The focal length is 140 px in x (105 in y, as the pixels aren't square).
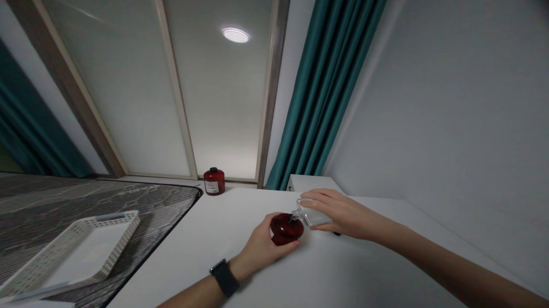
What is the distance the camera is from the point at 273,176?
147.6 cm

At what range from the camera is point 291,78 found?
3.519 ft

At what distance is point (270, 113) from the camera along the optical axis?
1.184 metres

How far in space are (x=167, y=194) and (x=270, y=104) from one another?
110.4 cm

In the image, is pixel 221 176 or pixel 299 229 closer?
pixel 299 229

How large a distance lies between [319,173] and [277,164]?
454mm

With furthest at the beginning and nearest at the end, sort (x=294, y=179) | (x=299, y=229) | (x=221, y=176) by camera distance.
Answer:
(x=294, y=179), (x=221, y=176), (x=299, y=229)

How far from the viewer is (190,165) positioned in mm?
1713

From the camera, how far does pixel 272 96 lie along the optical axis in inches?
43.68

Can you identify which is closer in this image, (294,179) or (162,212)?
(162,212)

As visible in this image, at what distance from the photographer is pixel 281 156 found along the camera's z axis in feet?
4.249

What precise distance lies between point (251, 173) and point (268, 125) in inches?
34.09

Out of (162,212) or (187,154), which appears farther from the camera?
(187,154)

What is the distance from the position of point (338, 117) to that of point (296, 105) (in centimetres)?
35.5

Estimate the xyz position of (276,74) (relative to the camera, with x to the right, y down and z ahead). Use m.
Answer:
(0.012, -0.781, 1.020)

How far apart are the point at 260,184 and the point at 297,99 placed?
1.284 metres

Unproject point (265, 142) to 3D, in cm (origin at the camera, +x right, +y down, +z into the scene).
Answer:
(-8.6, -14.8, 133.0)

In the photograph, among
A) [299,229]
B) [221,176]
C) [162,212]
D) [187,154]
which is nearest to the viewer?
[299,229]

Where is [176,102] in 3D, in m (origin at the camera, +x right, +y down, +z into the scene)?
(-0.895, -0.629, 1.253)

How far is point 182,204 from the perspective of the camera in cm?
71.7

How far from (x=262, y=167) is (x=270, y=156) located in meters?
0.227

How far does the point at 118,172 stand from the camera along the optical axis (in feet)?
6.469

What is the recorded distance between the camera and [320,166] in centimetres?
134.4
